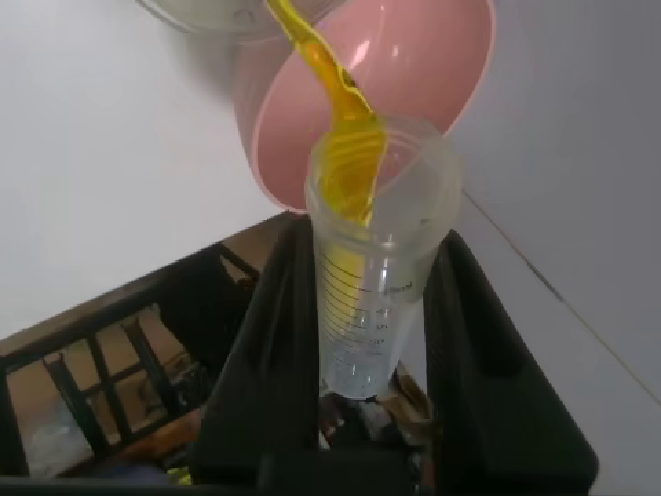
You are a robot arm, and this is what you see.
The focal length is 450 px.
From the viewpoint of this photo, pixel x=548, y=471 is 0.064 meters away.
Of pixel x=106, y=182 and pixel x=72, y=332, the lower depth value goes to pixel x=106, y=182.
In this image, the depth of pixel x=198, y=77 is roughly 0.249 meters.
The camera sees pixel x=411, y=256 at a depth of 0.104 meters.
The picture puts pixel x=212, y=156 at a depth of 0.300 meters.
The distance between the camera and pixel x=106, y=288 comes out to 0.345 meters.
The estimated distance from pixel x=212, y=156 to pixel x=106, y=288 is 0.140 meters.
